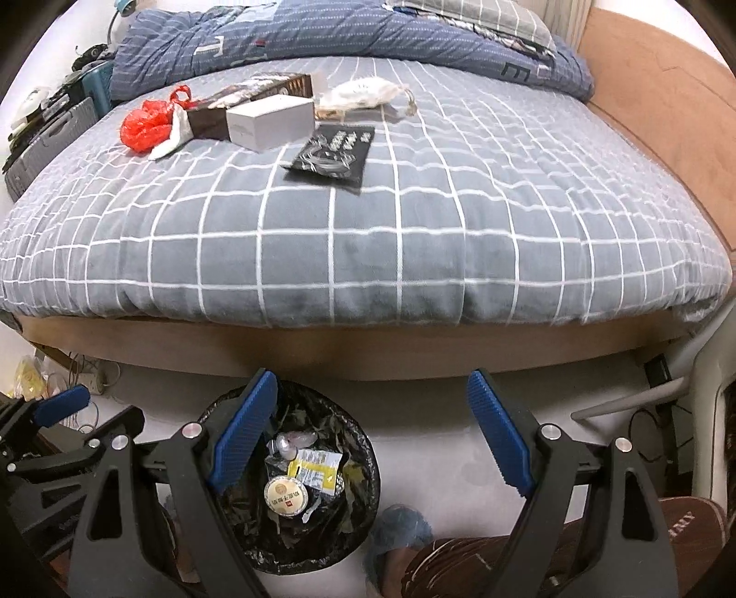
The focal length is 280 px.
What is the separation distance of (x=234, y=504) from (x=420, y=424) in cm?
42.4

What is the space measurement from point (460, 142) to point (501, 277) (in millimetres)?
175

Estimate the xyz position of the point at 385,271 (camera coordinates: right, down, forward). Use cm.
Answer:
(0.7, -1.9, 19.0)

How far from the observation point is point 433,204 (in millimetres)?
201

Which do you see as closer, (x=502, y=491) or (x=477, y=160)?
(x=477, y=160)

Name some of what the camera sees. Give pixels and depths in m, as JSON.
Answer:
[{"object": "bed", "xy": [368, 220], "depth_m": 0.191}]

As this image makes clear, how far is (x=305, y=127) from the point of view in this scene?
24.5 centimetres

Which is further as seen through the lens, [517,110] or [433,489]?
[433,489]

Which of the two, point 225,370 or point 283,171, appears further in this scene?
point 225,370

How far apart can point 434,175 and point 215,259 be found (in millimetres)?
184

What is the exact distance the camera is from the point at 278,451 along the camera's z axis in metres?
0.488

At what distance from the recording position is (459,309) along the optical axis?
0.205 meters

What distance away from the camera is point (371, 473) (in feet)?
1.033

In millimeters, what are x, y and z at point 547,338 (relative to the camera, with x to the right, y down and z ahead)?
(219, 49, 311)

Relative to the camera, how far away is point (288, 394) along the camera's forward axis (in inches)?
14.42

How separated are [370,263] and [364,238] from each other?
17mm

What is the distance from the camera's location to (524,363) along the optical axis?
1.239ft

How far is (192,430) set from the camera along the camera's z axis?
2.62 inches
